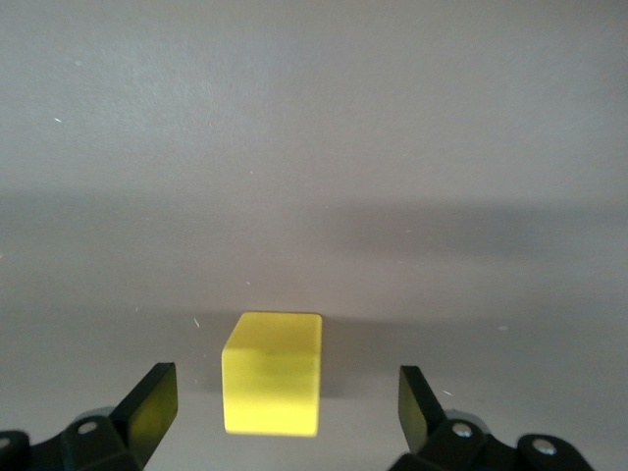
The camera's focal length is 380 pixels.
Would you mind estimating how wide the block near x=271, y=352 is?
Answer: 5.0cm.
